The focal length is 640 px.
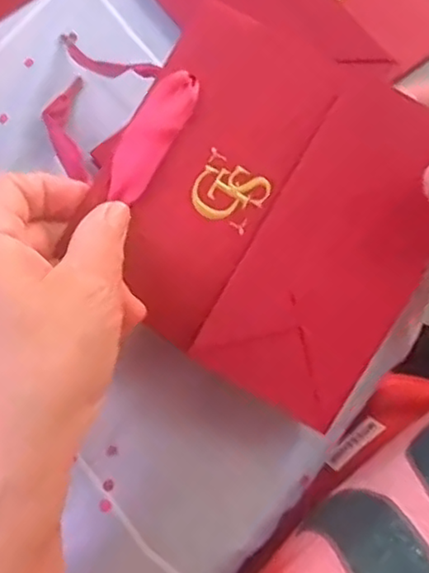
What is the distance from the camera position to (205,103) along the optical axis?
0.883ft

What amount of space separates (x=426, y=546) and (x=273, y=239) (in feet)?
0.421

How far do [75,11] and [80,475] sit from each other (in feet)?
0.840

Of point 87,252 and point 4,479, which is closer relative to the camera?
point 4,479

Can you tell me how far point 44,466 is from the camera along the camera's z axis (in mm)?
195

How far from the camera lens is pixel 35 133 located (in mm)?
330

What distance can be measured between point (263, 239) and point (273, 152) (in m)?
0.037

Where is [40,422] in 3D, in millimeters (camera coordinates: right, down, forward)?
(-54, 42, 195)

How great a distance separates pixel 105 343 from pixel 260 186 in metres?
0.104

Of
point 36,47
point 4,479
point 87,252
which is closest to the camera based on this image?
point 4,479

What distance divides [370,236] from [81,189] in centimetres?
12.1

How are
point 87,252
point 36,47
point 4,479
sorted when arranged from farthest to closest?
point 36,47, point 87,252, point 4,479

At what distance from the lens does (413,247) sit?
0.276 meters

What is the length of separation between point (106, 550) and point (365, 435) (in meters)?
0.154

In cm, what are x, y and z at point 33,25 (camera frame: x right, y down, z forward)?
(-10.5, -15.2, 34.9)

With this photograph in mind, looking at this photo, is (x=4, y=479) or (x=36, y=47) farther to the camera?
(x=36, y=47)

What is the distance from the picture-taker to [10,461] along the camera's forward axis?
0.190 meters

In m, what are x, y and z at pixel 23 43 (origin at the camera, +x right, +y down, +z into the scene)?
(-0.110, -0.140, 0.345)

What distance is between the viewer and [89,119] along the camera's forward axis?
33.5 centimetres

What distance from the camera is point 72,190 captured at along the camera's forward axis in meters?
0.255

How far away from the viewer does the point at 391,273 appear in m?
0.278

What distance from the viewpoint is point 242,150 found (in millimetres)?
272
